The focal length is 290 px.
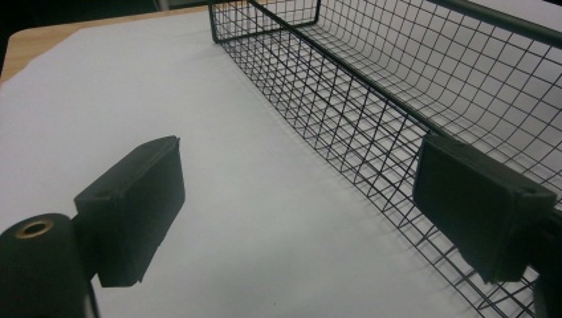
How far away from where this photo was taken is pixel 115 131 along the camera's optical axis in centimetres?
22.5

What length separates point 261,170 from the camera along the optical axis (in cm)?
20.5

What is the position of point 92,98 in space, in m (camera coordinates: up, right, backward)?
(0.054, -0.168, -0.254)

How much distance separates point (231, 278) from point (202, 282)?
0.015 metres

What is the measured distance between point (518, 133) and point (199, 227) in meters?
0.279

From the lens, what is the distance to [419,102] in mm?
277

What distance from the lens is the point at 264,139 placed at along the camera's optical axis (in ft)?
0.747

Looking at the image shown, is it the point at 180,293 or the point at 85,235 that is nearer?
the point at 85,235

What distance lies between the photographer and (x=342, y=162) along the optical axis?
0.208 meters

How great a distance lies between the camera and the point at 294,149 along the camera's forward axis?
222mm

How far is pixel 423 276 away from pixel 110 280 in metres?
0.151

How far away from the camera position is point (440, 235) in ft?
0.567

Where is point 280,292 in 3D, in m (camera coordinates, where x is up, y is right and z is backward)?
(-0.068, 0.000, -0.146)

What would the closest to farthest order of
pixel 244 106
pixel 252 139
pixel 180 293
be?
pixel 180 293 < pixel 252 139 < pixel 244 106

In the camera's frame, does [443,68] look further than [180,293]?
Yes

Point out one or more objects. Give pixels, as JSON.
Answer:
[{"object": "basket", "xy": [370, 100]}]

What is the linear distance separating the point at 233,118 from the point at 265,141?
0.039 metres

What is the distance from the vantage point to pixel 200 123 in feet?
0.779
